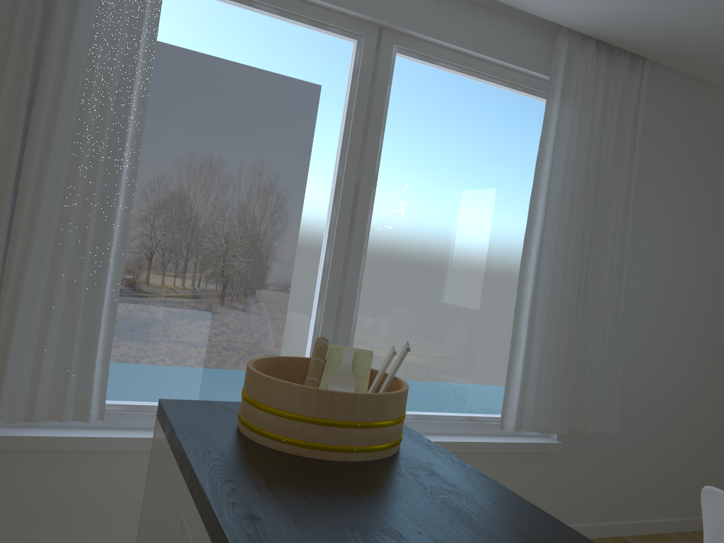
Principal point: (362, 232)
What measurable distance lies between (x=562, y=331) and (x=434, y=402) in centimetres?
77

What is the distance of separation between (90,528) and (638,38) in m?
3.38

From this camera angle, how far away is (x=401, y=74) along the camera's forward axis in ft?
10.0

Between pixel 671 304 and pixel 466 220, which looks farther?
pixel 671 304

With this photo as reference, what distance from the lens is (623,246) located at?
3.50 metres

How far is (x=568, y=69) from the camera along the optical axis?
10.9 feet

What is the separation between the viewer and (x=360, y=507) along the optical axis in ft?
3.41

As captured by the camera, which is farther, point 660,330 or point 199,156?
point 660,330

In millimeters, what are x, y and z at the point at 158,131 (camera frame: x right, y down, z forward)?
(-841, -413, 2579)

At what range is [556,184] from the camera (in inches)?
129

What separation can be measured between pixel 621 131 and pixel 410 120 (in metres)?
1.26

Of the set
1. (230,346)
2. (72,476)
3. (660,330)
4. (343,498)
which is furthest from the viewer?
(660,330)

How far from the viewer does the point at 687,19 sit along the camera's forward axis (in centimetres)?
295

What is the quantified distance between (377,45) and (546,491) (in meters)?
2.50

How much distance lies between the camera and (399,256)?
10.1ft

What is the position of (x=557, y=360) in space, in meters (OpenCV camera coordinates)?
(1.02, 0.67, 3.25)

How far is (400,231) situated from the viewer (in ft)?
10.1

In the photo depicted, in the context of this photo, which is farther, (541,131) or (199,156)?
(541,131)

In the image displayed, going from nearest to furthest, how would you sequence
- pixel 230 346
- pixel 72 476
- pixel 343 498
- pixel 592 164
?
pixel 343 498
pixel 72 476
pixel 230 346
pixel 592 164

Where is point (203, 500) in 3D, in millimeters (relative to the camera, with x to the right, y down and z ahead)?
(-256, 433, 1008)

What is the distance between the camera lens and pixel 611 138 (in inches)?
135

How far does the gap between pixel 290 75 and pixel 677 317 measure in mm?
2721

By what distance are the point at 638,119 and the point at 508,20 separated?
38.3 inches
